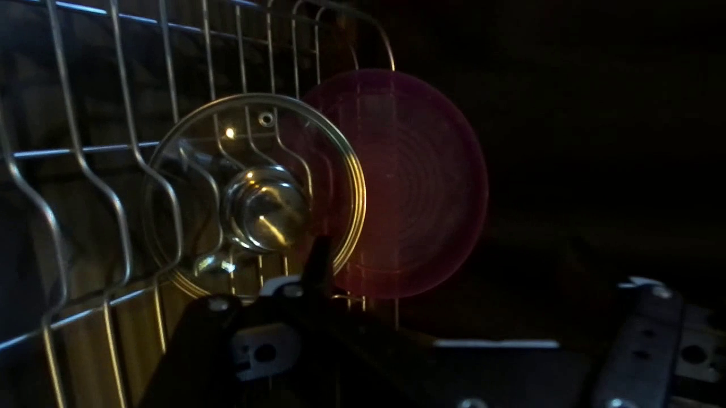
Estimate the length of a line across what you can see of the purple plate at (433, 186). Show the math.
Physical size ≈ 17.4 cm
Edges: (383, 69), (423, 292)
Size in pixels = sqrt((423 - 383)^2 + (292 - 69)^2) = 227 px
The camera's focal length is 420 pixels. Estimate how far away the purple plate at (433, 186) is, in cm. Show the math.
Depth = focal length * physical size / size in pixels = 420 * 17.4 / 227 = 32.2 cm
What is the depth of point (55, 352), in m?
0.233
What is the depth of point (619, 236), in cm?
34.2
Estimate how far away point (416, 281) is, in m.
0.332
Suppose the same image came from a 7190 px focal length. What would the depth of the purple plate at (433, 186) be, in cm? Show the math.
Depth = focal length * physical size / size in pixels = 7190 * 17.4 / 227 = 551.1 cm
